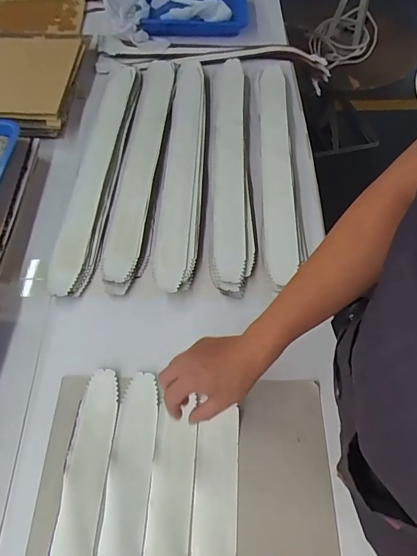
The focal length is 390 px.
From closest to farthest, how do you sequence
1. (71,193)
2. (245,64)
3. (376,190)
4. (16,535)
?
1. (376,190)
2. (16,535)
3. (71,193)
4. (245,64)

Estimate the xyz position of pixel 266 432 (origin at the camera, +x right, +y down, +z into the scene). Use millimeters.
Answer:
(81, 216, 540)

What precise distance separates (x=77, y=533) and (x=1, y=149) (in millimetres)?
605

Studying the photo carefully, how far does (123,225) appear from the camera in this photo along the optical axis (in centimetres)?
66.1

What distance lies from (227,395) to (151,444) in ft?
0.469

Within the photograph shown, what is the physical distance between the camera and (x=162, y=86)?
84.7 cm

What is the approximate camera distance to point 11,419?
0.530 m

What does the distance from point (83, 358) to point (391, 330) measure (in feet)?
1.393

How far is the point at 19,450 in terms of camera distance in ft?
1.698

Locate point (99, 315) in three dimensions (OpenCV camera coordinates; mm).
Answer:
(-165, 57, 587)

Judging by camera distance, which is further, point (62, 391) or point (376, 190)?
point (62, 391)

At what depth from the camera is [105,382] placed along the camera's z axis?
1.763 feet

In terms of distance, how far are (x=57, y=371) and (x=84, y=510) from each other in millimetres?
183

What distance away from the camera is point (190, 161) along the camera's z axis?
0.891 m

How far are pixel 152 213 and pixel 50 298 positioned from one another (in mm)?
225

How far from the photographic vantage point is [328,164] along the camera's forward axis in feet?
5.627

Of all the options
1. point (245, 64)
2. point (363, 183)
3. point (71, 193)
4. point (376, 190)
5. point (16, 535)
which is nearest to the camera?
point (376, 190)

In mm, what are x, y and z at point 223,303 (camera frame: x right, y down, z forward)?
(24, 40, 613)

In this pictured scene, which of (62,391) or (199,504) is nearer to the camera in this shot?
(199,504)

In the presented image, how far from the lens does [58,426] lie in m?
0.525

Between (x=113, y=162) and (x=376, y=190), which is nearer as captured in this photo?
(x=376, y=190)

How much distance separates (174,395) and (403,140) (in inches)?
69.01

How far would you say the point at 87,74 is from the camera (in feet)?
2.771
